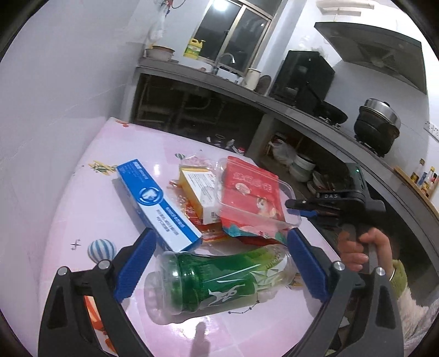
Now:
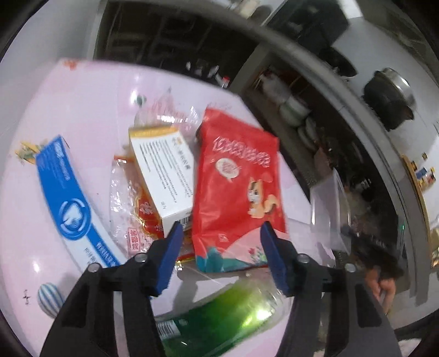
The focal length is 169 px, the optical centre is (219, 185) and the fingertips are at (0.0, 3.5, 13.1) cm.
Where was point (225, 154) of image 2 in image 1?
[241, 181]
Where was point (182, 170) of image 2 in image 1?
[215, 189]
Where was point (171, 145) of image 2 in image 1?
[207, 177]
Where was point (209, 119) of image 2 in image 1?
[230, 162]
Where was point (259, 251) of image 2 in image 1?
[266, 234]
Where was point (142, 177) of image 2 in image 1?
[190, 190]
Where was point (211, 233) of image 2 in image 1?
[233, 219]
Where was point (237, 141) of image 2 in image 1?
[248, 175]
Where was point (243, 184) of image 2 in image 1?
[253, 198]
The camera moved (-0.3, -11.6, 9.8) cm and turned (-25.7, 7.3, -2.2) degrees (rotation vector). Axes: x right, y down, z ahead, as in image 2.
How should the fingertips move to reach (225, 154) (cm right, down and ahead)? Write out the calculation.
Match in image 1: (241, 181)
Lens distortion: small
Corrected for the turn = (241, 181) rotated by (25.7, -7.3, 2.2) degrees = (222, 100)
Parallax in y = 100 − 154 = -54 px
Pixels from centre = 100 − 185 = -85 px
Depth = (focal length × move down − pixels from centre × move ahead) ÷ parallax = (169 × (-11.6) − (-85) × 9.8) ÷ (-54) = (-1960.4 − (-833)) ÷ (-54) = -1127.4 ÷ (-54) = 20.9 cm
Right of the camera = (x − centre x) × depth ÷ focal length = (225 − 219) × 20.9 ÷ 169 = 0.7 cm
Down from the camera = (y − centre y) × depth ÷ focal length = (154 − 185) × 20.9 ÷ 169 = -3.8 cm
Offset = (right, down, depth) − fingertips = (0.7, -3.8, 20.9) − (0.0, 3.5, 13.1) = (0.7, -7.3, 7.8) cm
Is that point where the fingertips would close? no
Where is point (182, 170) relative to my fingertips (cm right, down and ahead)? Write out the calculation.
Match in image 1: (215, 189)
Lens distortion: small
Corrected for the turn = (215, 189) rotated by (25.7, -7.3, 2.2) degrees = (193, 107)
Parallax in y = 107 − 170 = -63 px
Pixels from centre = 107 − 185 = -78 px
Depth = (focal length × move down − pixels from centre × move ahead) ÷ parallax = (169 × (-11.6) − (-78) × 9.8) ÷ (-63) = (-1960.4 − (-764.4)) ÷ (-63) = -1196 ÷ (-63) = 19.0 cm
Right of the camera = (x − centre x) × depth ÷ focal length = (182 − 219) × 19.0 ÷ 169 = -4.2 cm
Down from the camera = (y − centre y) × depth ÷ focal length = (170 − 185) × 19.0 ÷ 169 = -1.7 cm
Offset = (right, down, depth) − fingertips = (-4.2, -1.7, 19.0) − (0.0, 3.5, 13.1) = (-4.2, -5.2, 5.9) cm
Is that point where the fingertips would close? no
